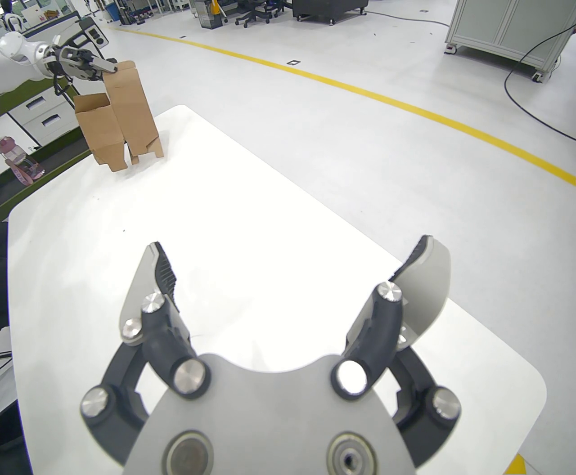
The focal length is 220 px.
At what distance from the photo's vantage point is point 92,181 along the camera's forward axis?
52.2 centimetres

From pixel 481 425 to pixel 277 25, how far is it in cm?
331.8

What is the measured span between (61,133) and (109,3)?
3.283m

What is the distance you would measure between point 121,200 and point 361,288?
532 mm

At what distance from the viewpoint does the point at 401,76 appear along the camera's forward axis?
1686mm

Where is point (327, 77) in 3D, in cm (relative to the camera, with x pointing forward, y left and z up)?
(170.3, -34.3, 119.6)

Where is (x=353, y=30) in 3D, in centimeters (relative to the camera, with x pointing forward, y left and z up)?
(222.3, -74.9, 212.1)

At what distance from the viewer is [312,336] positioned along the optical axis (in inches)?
11.20

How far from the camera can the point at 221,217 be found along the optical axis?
1.361ft

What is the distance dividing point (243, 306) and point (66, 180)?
0.624 metres

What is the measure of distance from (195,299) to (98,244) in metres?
0.261

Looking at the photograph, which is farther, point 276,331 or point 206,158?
point 206,158

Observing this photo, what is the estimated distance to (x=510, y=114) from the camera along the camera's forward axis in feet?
4.621

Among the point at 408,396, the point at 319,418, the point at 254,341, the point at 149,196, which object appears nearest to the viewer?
the point at 319,418

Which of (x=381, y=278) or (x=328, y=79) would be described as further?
(x=328, y=79)

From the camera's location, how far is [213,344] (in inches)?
11.57

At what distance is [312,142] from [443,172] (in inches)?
31.64

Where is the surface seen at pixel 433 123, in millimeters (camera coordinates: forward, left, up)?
(1430, -1031, 695)

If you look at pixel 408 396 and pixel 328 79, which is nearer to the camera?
pixel 408 396

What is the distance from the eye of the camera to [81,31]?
1.449 feet

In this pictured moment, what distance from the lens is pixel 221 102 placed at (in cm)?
165.5

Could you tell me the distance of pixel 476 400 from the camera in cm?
22.0

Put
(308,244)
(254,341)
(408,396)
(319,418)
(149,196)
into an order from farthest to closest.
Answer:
(149,196)
(308,244)
(254,341)
(408,396)
(319,418)
